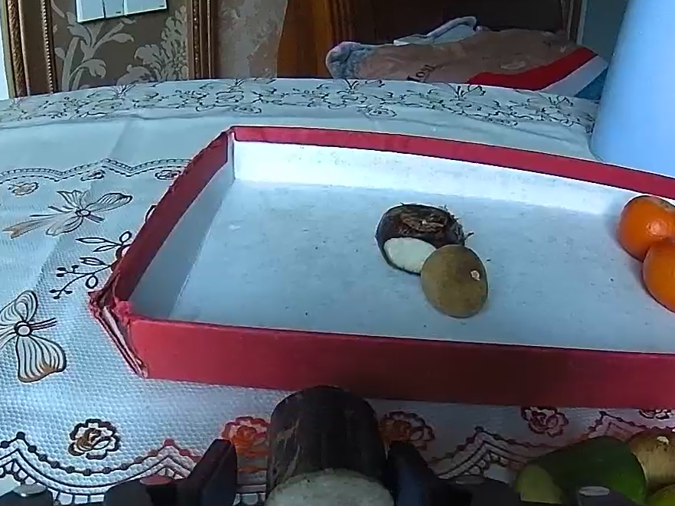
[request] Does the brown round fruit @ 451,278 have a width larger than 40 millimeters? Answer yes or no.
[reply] No.
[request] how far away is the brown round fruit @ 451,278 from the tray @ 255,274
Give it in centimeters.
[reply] Just about 8.9 centimeters.
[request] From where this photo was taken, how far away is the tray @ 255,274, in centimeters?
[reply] I'd say 26.3 centimeters.
